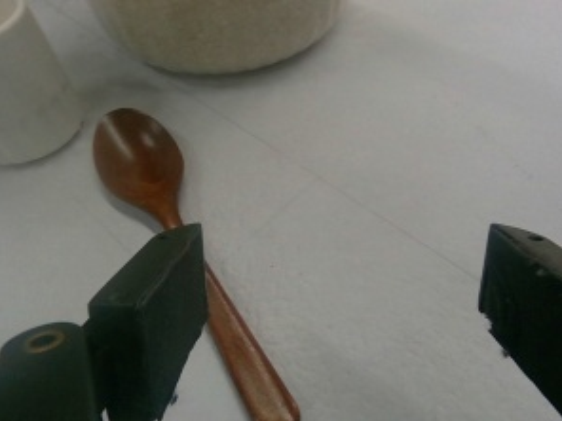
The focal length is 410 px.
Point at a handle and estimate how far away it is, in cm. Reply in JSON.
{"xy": [272, 406], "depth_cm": 14.7}
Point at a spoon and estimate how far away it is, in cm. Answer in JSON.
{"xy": [135, 148], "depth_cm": 20.1}
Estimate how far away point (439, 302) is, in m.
0.174
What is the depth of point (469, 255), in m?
0.186
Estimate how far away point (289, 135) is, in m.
0.234
